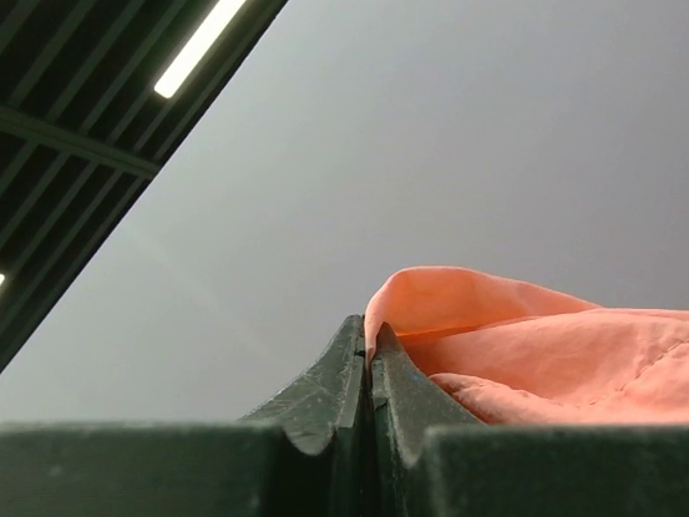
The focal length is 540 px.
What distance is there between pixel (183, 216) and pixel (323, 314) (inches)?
7.2 inches
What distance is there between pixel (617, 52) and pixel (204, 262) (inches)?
17.6 inches
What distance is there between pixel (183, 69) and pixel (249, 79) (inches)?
64.4 inches
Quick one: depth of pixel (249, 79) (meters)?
0.565 meters
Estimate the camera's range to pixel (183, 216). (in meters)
0.574 meters
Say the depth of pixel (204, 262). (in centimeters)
56.6 centimeters
